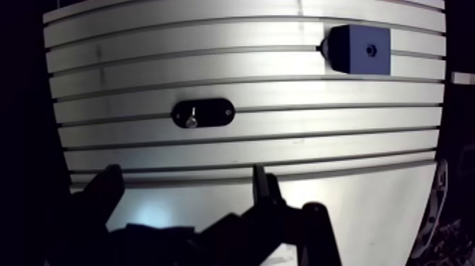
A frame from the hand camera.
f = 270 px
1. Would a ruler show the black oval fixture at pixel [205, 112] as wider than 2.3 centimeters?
Yes.
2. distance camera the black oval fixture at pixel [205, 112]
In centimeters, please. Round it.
~43 centimeters.
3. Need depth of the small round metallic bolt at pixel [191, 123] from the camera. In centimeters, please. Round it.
~40 centimeters.
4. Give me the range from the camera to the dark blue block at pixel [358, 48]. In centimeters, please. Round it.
~35 centimeters.
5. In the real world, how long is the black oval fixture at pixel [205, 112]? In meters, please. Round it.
~0.11 meters.
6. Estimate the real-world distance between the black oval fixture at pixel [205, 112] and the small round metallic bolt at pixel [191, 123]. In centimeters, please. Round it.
~4 centimeters.
